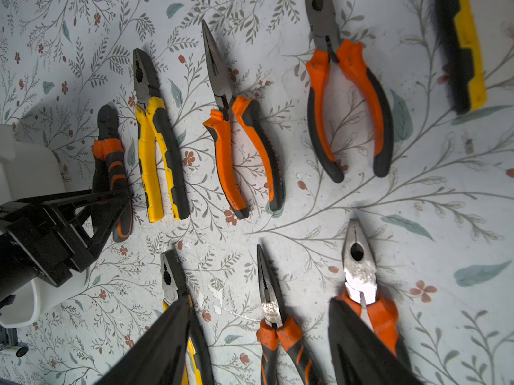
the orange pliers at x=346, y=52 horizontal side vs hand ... Right.
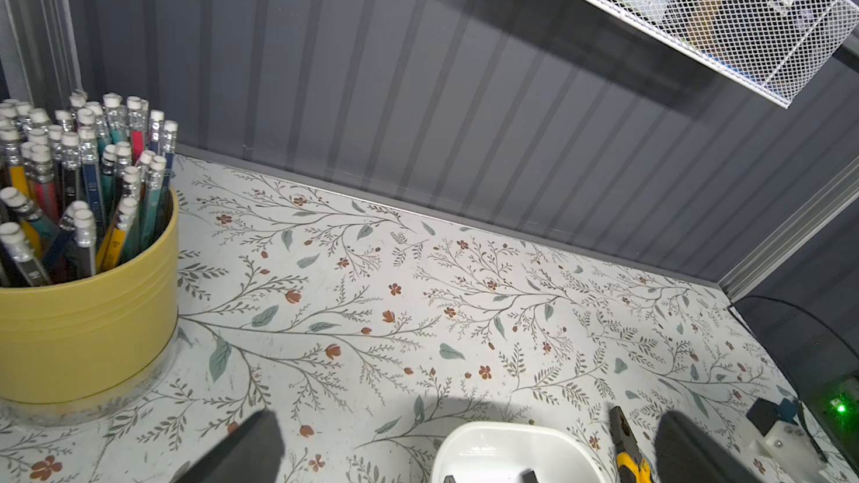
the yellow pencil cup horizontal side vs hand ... Left.
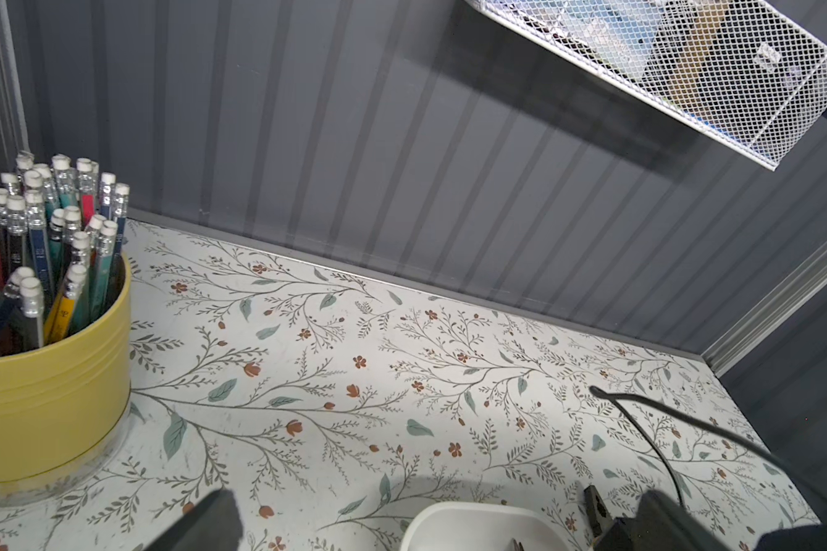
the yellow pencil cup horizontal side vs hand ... Left.
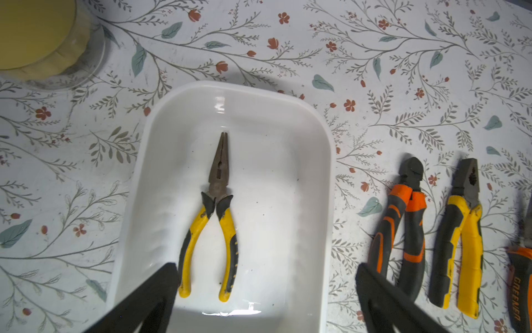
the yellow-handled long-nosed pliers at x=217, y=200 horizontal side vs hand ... Left.
